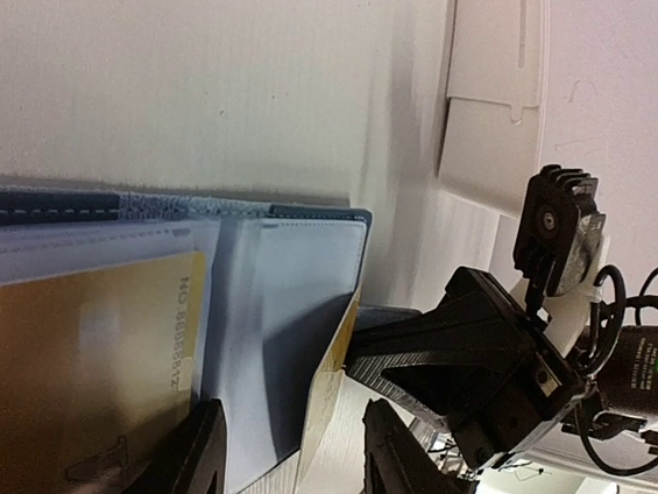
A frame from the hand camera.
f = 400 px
For the TCP to aim directly at the gold credit card at pixel (69,368), the required in-plane correction is 0.038 m left and 0.039 m up.
